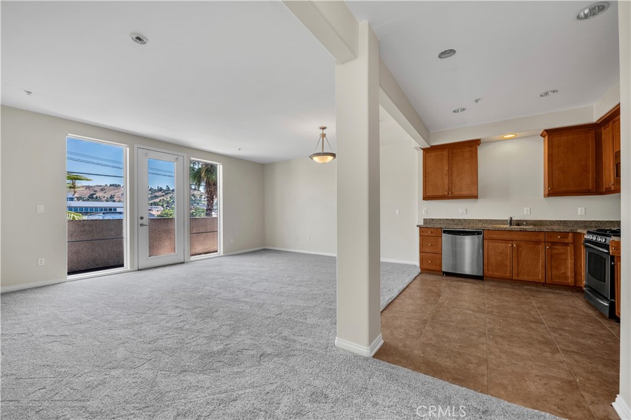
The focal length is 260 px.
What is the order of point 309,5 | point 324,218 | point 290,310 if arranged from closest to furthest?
point 309,5, point 290,310, point 324,218

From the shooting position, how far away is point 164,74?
2.80m

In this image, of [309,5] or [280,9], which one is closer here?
[309,5]

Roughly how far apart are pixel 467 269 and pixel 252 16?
15.0 ft

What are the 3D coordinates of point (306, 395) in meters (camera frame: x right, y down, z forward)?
(-0.05, 1.14, 1.58)

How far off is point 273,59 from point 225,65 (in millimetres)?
517

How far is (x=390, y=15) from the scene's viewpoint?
76.9 inches

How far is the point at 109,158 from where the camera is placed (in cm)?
502

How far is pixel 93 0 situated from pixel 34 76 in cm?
179

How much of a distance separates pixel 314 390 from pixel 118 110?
14.4ft

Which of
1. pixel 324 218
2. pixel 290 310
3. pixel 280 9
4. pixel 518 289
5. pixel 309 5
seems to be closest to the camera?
pixel 309 5

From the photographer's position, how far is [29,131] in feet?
12.5

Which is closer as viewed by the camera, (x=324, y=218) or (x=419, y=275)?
(x=419, y=275)

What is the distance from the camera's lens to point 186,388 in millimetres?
1640

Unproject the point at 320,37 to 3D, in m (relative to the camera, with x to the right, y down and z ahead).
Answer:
(0.04, -1.18, 1.77)

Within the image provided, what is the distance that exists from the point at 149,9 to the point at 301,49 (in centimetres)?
120

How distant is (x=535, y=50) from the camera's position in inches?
92.2

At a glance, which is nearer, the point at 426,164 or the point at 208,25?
the point at 208,25

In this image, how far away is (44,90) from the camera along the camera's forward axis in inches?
125

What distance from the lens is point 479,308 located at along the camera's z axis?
9.86 ft

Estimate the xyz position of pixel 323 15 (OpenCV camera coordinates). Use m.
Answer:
(0.05, -1.22, 1.61)

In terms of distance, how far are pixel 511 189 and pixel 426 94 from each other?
2539mm

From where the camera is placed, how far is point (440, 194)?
15.6 ft
